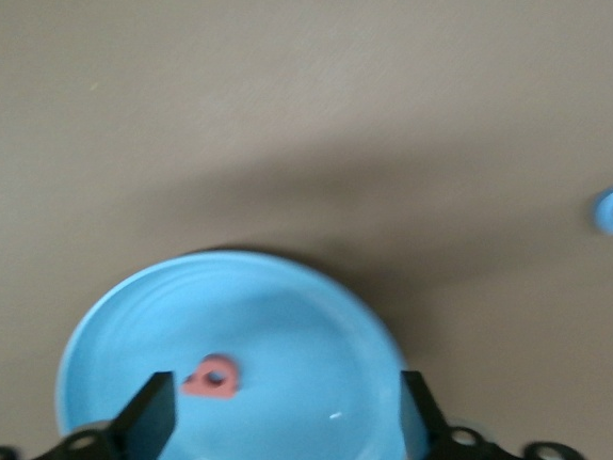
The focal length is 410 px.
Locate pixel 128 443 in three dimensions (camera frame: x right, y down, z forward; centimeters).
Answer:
(-5.0, 6.0, 11.7)

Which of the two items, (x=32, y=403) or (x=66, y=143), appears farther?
(x=32, y=403)

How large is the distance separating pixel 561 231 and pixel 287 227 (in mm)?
148

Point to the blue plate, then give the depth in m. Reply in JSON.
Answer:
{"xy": [290, 307], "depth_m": 0.228}

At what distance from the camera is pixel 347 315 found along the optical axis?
219 mm

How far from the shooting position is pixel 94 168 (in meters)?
0.22

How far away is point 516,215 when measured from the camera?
218mm

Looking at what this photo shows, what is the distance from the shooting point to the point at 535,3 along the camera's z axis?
0.19 metres

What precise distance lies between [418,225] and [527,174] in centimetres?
6.2

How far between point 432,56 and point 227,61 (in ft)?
0.34

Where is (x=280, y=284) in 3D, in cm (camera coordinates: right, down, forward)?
(-1.4, 2.9, 22.1)

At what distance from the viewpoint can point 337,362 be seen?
0.23m

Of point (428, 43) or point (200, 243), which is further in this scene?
point (200, 243)

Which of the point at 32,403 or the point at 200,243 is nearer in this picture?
the point at 200,243

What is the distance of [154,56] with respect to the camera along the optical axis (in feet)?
0.68

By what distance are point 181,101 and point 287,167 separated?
64mm

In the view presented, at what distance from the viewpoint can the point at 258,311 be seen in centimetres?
23.1

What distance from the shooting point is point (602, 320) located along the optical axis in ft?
0.75
